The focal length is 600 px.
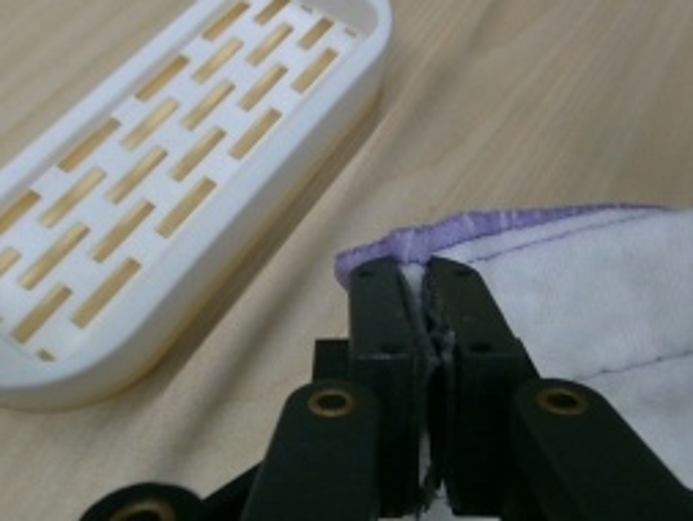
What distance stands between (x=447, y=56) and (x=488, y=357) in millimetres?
166

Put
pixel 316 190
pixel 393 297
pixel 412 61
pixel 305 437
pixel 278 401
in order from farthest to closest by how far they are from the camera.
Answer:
pixel 412 61 > pixel 316 190 > pixel 278 401 > pixel 393 297 > pixel 305 437

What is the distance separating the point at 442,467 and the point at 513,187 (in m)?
0.129

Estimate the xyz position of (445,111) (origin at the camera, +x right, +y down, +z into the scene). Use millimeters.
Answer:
(34, -51, 203)

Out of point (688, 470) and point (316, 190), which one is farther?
point (316, 190)

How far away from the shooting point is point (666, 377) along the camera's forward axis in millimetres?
127

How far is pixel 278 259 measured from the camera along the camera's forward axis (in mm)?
175

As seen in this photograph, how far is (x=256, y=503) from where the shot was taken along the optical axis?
0.055 metres

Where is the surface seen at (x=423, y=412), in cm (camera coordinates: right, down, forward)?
(1.0, 2.0, 7.9)

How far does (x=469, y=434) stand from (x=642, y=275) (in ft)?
0.228

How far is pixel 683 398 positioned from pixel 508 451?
0.249 ft

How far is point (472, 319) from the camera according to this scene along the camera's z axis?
8.3 cm

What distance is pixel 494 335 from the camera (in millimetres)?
79

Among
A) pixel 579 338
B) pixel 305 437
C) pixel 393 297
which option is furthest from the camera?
pixel 579 338

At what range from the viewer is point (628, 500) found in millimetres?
53

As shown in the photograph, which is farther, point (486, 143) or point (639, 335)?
point (486, 143)

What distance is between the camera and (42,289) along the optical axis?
154 mm

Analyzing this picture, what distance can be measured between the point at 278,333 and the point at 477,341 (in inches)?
3.77

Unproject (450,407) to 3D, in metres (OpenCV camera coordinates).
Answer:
(0.014, 0.019, 0.078)

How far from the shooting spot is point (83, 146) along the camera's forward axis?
0.175 m

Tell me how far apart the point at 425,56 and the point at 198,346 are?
0.129 m

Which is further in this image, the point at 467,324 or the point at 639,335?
the point at 639,335

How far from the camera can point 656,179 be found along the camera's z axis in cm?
19.7
